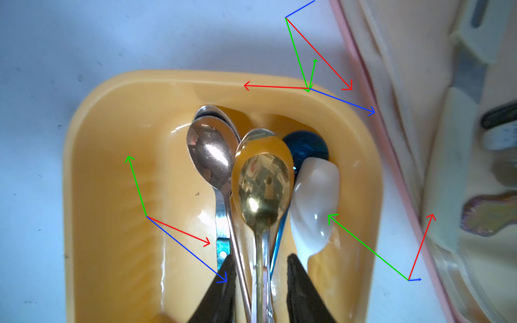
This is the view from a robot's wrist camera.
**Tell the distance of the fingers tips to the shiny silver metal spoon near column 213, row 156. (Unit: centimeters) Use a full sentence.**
The gap from the gripper tips to the shiny silver metal spoon near column 213, row 156 is around 6.3cm.

